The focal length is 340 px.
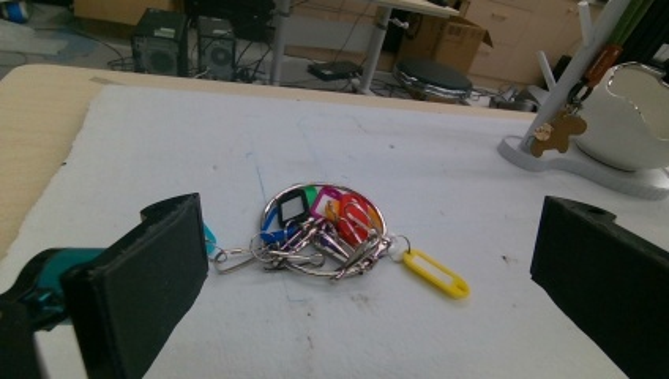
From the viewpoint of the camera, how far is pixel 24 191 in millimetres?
229

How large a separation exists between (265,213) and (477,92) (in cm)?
278.6

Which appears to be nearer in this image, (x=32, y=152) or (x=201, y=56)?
(x=32, y=152)

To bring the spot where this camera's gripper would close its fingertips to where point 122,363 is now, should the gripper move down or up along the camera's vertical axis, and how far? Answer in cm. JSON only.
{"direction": "down", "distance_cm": 2.0}

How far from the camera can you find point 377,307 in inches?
7.82

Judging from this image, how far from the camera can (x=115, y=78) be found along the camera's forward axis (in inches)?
15.11

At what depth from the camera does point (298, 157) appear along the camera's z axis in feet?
0.996

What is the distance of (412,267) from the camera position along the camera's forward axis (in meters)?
0.224

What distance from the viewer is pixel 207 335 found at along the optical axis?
0.538ft

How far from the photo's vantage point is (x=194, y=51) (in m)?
1.593

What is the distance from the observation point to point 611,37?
316 millimetres

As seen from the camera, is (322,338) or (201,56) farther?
(201,56)

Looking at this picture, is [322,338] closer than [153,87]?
Yes

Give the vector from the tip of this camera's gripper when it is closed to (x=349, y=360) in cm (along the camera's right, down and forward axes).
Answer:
(-0.2, 7.8, 5.6)

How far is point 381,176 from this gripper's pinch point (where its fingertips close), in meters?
0.200

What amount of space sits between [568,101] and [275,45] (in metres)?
1.664

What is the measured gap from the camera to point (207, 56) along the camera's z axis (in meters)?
1.508

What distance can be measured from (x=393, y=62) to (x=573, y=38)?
4.996ft

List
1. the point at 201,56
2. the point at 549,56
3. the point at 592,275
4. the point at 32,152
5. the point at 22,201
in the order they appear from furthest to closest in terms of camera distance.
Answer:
the point at 549,56, the point at 201,56, the point at 32,152, the point at 22,201, the point at 592,275

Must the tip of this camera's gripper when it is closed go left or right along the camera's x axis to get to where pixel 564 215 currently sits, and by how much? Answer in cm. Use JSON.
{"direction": "right", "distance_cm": 4.6}

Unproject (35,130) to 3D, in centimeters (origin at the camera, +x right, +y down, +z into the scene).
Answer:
(-24.9, -4.9, 28.2)

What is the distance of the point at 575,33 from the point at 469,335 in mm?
3384

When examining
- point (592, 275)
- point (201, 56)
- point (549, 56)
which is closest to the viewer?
point (592, 275)

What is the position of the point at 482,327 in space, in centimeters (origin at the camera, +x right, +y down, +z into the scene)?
(8.8, 8.2, 20.4)

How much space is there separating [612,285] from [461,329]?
146 mm

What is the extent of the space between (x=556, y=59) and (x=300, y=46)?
84.12 inches

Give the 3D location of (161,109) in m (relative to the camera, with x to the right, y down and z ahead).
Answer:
(-0.160, -0.074, 0.315)
